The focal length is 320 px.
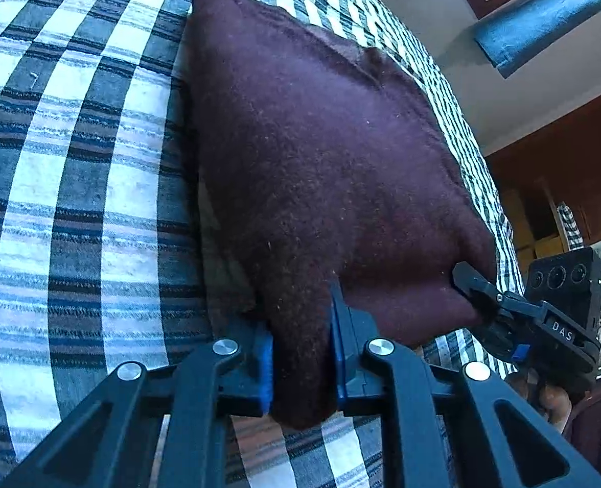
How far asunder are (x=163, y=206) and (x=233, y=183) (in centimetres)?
3.8

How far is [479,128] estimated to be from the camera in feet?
5.26

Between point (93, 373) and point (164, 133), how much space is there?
10.9 cm

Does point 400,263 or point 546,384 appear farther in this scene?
point 546,384

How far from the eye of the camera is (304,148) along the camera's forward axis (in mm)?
117

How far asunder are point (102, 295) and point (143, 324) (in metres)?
0.02

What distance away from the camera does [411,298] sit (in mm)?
154

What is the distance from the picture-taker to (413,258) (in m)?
0.16

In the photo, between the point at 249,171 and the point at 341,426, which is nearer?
the point at 249,171

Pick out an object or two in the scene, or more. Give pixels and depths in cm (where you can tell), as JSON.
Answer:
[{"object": "checked blanket", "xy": [39, 144], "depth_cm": 8.9}, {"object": "blue curtain roll", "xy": [580, 2]}, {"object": "dark maroon woolly garment", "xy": [319, 154], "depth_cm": 12.3}]

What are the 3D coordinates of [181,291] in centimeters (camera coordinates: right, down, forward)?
(-4.8, 2.0, 12.0)

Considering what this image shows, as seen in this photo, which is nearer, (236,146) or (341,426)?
(236,146)

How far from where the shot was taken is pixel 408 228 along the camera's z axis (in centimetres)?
15.7

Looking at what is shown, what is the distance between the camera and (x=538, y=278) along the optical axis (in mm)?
242

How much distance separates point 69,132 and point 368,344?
5.39 inches

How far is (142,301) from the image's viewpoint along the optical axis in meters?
0.11

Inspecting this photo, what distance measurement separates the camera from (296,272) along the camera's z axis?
0.10 meters

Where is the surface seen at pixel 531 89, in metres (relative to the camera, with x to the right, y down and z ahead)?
(1.287, -0.815, 1.239)
